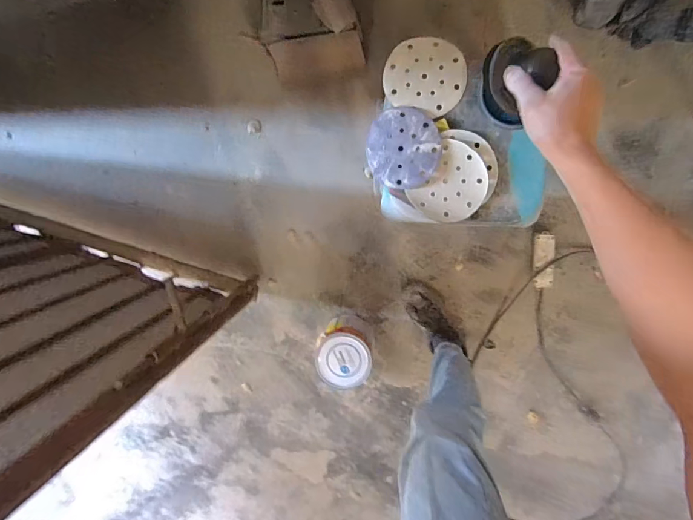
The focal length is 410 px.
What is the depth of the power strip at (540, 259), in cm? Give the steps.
Opposite edges: (545, 232), (543, 289)
Actual span ~ 16.3 cm
Span in pixels = sqrt((545 - 543)**2 + (289 - 232)**2) = 57 px
Depth = focal length * actual span / span in pixels = 410 * 16.3 / 57 = 117.2 cm
